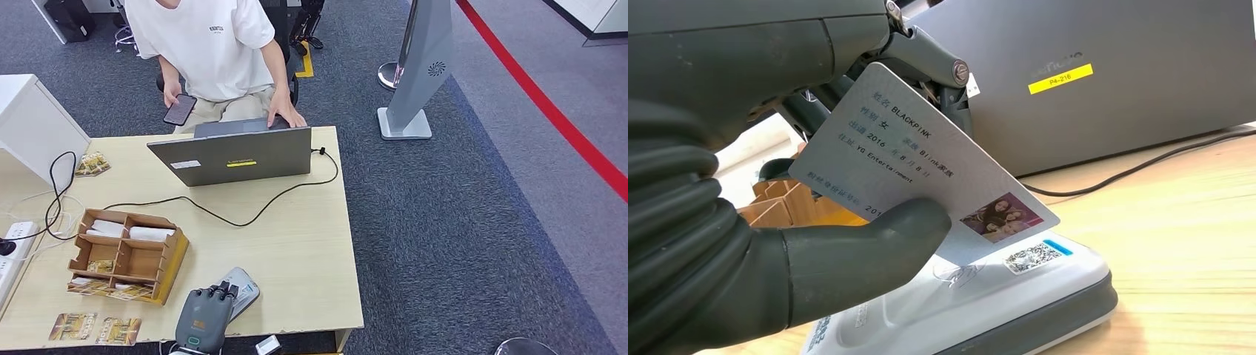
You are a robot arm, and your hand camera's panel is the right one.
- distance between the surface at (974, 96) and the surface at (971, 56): 2.0 inches
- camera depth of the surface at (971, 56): 15.9 inches
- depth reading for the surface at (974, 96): 16.8 inches
